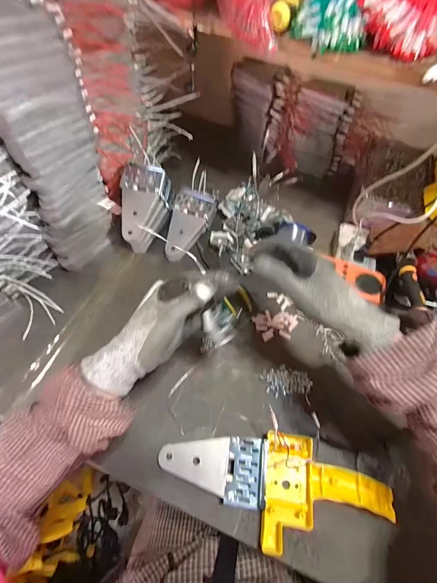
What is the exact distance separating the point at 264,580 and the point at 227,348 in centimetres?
33.5

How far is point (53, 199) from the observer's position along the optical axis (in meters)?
0.423

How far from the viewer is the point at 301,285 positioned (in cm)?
29.7

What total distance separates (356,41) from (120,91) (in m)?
0.331

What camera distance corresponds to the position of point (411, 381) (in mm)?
259

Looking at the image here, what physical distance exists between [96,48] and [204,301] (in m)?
0.369

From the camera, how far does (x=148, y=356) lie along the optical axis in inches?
12.14

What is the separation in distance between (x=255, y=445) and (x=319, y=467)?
87mm

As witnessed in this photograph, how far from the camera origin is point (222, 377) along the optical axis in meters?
0.461

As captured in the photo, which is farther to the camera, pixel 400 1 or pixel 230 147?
pixel 230 147

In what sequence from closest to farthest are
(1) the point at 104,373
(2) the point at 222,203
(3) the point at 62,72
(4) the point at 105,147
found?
(1) the point at 104,373 → (3) the point at 62,72 → (4) the point at 105,147 → (2) the point at 222,203

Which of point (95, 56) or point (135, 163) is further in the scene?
point (135, 163)

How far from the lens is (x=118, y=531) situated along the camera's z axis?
0.954 metres

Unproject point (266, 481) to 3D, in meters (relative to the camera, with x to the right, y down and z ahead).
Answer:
(0.064, 0.253, 0.392)

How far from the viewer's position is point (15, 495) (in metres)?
0.282

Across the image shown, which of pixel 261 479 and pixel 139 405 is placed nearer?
pixel 261 479

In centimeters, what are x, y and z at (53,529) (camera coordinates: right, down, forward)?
(-47.4, 68.2, 84.4)

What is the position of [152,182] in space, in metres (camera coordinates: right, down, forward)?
(-0.120, -0.197, 0.531)

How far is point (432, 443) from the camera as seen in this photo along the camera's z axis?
10.94 inches

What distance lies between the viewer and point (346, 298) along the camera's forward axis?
0.940ft

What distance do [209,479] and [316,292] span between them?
27.6cm

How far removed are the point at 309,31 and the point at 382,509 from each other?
23.02 inches

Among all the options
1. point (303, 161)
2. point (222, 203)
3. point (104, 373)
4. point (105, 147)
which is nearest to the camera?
point (104, 373)
